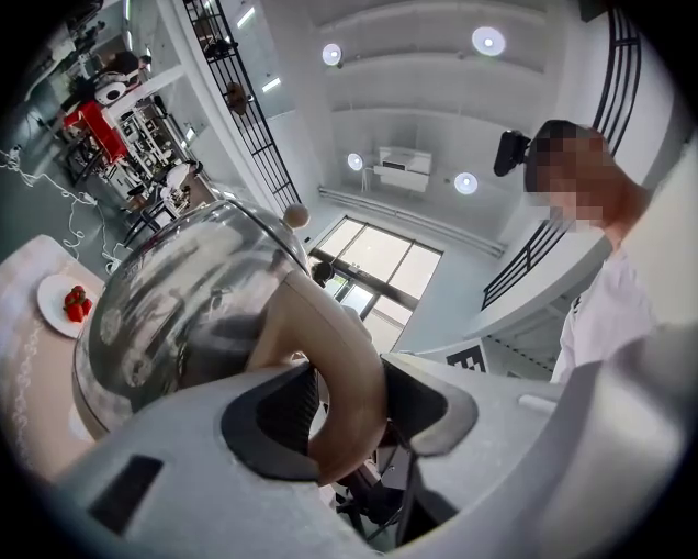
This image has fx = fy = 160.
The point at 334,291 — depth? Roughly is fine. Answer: 4.1 m.
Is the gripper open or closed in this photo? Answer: Closed around a curved handle.
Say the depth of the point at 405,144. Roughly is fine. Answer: 3.4 m.
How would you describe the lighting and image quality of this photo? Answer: The scene is brightly lit and shown through a fisheye lens with dark corners, and a person's face has been pixelated.
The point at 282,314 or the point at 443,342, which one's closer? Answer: The point at 282,314.
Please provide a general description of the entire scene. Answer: A gripper holds the curved tan handle of a shiny, kettle-like vessel beside a table bearing a white plate with red items on it. A person in a light-coloured top stands on the right, and a cluttered work area is visible at the upper left. The surrounding room is a high-ceilinged white interior with round ceiling lights, black railings and large windows.
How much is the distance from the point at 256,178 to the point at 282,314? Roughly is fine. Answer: 4.4 m.
